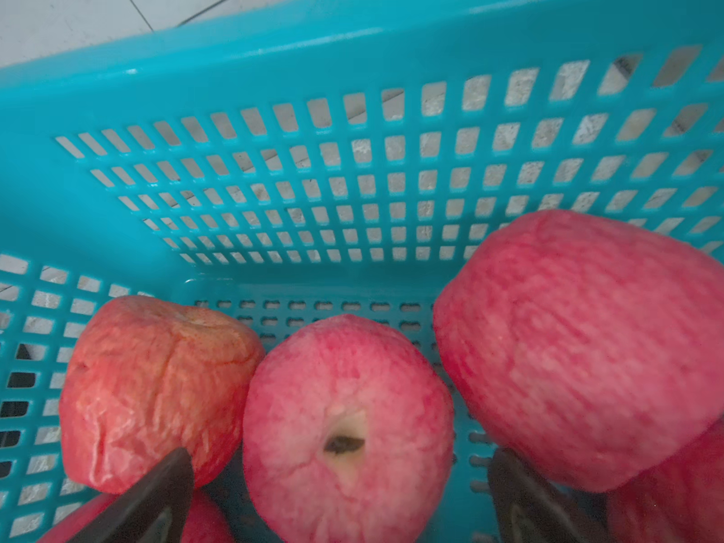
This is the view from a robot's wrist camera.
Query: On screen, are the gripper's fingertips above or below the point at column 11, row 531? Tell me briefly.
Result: In the frame, the gripper's fingertips are above the point at column 11, row 531.
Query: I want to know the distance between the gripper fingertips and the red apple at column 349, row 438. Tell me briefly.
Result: Roughly 0.011 meters.
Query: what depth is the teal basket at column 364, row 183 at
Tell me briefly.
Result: Roughly 0.116 meters.
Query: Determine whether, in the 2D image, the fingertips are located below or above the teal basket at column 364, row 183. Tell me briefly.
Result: In the 2D image, the fingertips are below the teal basket at column 364, row 183.
